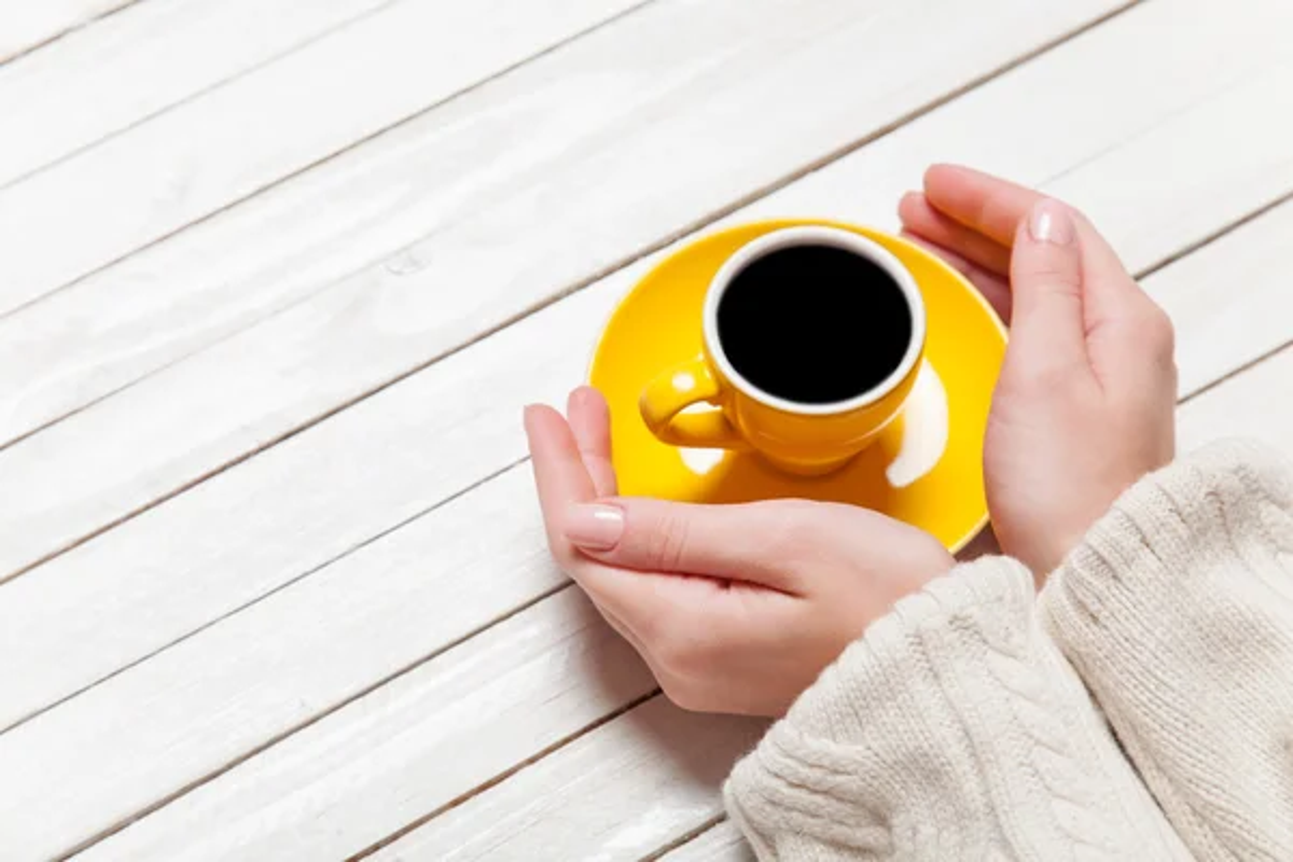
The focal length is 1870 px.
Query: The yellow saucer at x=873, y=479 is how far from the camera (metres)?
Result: Depth: 0.560 m.
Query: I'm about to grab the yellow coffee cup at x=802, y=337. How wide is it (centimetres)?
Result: 6.3 cm
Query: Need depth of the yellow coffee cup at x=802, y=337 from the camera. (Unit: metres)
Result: It's about 0.516 m away.
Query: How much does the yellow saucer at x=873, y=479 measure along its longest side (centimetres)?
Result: I'd guess 12.0 cm.
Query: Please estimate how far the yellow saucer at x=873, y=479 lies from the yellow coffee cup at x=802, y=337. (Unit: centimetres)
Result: Somewhere around 6.4 cm.
